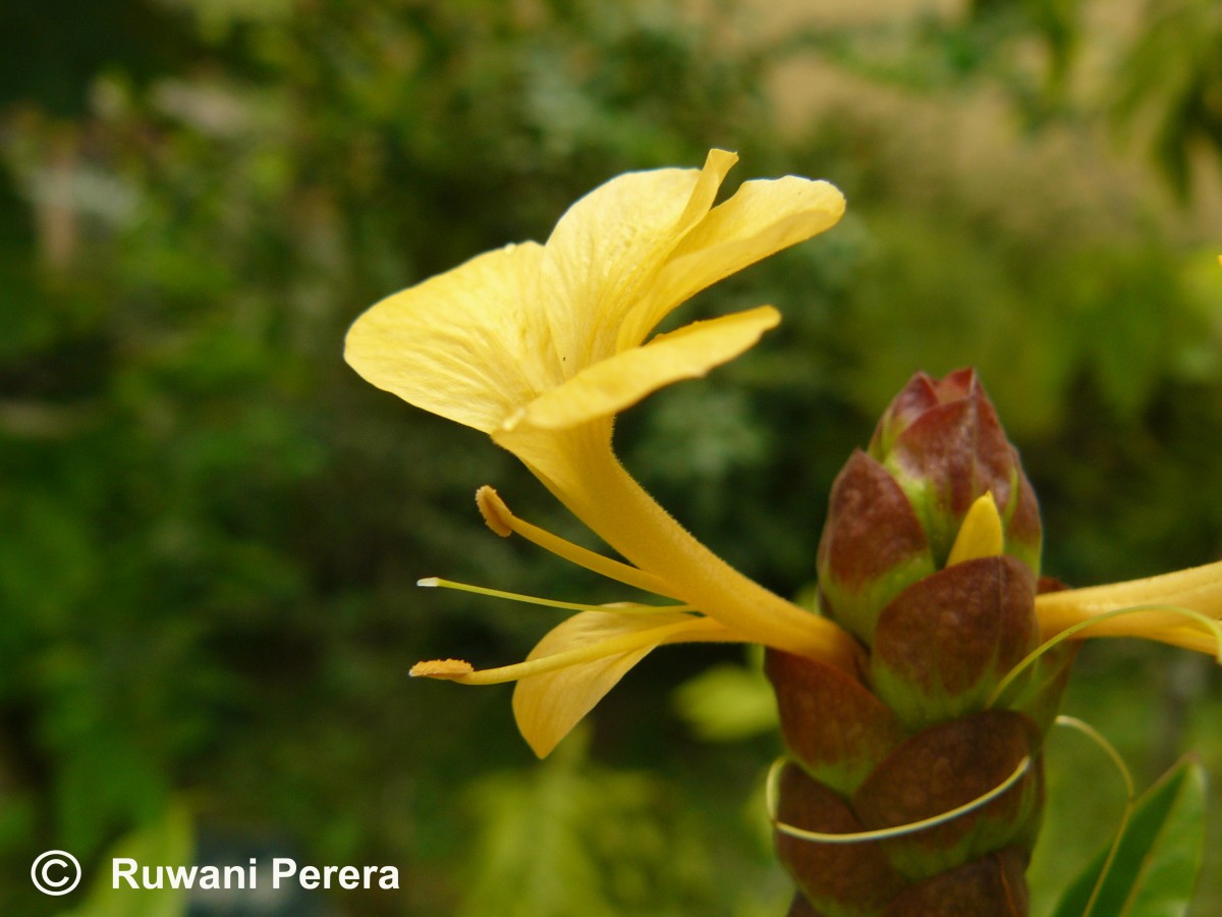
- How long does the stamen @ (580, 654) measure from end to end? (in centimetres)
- approx. 2.1 cm
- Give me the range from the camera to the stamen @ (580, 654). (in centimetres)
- approx. 10.4 cm
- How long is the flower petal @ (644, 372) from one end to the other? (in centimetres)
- approx. 1.8 cm
